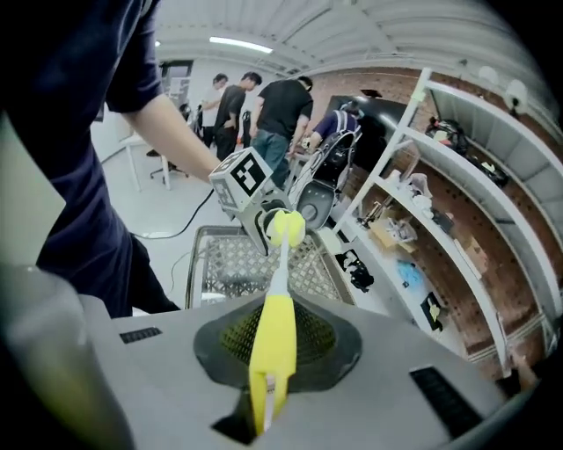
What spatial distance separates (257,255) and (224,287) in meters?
0.18

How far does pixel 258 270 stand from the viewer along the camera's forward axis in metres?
0.48

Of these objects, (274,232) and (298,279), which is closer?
(274,232)

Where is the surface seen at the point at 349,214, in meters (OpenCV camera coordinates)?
(0.571, -0.085, 1.064)

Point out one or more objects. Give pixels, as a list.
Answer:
- yellow handle (273, 352)

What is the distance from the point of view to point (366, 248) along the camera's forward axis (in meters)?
1.46

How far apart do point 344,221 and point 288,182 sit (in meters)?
1.24

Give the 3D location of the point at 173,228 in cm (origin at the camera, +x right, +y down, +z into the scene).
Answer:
(-107.6, 5.0, 109.9)

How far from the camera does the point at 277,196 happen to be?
0.27 m

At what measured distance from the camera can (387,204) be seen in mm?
1180

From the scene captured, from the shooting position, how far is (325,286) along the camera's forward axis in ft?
1.65

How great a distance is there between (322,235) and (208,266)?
3.105 feet

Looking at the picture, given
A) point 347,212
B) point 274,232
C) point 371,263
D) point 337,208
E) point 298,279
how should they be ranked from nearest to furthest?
point 274,232 → point 298,279 → point 347,212 → point 371,263 → point 337,208

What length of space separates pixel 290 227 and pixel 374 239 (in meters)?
1.00

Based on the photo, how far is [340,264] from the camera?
3.864 ft

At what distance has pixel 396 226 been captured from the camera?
88.9cm

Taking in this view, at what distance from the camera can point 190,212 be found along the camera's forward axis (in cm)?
130.9

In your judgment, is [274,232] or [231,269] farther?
[231,269]
